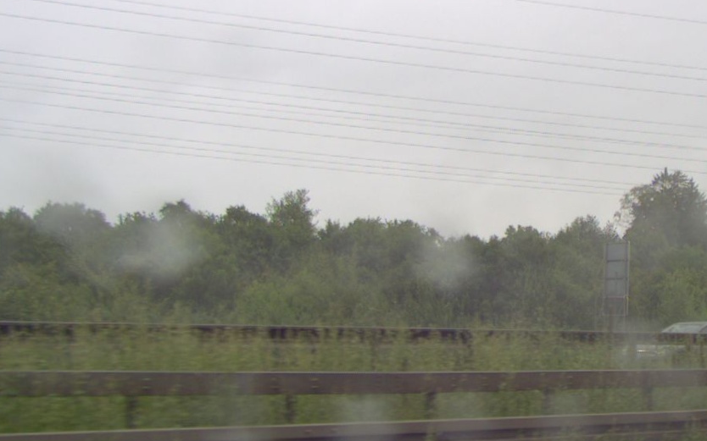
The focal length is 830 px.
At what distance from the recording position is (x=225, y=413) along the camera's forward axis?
664 centimetres

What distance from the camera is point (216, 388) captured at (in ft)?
22.3

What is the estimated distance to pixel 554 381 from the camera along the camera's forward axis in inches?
313

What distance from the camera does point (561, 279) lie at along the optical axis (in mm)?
61774

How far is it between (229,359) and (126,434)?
0.97 meters

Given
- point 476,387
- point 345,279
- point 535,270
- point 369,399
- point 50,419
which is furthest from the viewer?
point 535,270

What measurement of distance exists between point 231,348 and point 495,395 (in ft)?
8.30

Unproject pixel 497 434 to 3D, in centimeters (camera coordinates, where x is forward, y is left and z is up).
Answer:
(736, -130, -186)

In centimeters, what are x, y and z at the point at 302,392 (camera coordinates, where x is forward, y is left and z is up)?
(722, 44, -143)

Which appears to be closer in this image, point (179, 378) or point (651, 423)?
point (179, 378)

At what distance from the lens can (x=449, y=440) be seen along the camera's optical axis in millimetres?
7144

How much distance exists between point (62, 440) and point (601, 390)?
4.95 m

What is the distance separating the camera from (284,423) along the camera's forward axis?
6671 millimetres

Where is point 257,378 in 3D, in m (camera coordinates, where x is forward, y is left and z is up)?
(6.89, 0.78, -1.24)

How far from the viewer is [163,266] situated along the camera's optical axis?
63.7m

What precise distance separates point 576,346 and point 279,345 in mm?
3342

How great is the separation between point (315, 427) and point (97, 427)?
162 centimetres

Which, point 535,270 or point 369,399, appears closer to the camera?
point 369,399

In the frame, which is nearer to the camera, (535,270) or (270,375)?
(270,375)

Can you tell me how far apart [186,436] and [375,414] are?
2037mm

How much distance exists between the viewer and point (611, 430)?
7857 mm

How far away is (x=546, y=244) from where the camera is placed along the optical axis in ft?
199

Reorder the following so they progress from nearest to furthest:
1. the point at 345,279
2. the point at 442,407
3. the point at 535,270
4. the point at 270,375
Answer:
the point at 270,375 < the point at 442,407 < the point at 345,279 < the point at 535,270
